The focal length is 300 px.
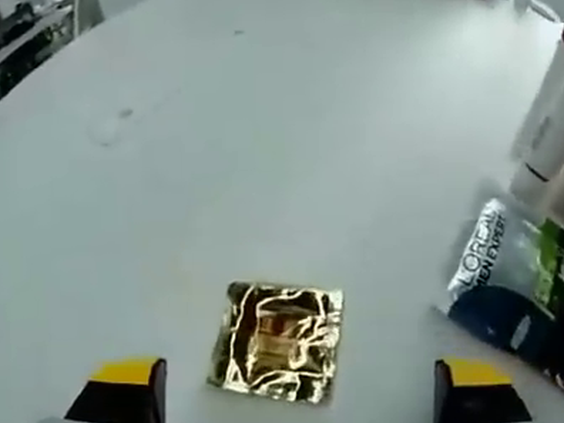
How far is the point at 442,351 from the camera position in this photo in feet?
0.44

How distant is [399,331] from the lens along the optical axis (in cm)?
14.5

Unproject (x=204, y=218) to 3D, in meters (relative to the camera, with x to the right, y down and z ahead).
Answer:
(-0.052, 0.004, 0.197)

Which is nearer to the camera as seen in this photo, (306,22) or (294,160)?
(294,160)

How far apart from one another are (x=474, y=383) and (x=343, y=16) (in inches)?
18.97

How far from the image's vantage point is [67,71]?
0.42m

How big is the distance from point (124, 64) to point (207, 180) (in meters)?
0.31

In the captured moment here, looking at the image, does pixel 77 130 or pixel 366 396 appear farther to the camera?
pixel 77 130

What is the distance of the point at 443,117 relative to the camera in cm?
23.8

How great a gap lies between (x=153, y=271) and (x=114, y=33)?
0.61 m

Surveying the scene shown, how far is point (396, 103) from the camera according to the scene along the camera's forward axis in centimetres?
25.1

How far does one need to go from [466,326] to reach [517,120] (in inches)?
9.44

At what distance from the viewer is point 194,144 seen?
9.49 inches

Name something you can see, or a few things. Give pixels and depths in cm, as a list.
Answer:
- gold foil sachet (279,341): 14.8 cm
- white round table (257,143): 23.3 cm

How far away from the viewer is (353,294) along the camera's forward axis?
15.9 centimetres

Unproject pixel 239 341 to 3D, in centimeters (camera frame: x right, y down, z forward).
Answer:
(-2.3, 6.9, 14.9)

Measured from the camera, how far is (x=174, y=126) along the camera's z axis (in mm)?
260

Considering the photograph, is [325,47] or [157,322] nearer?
[157,322]
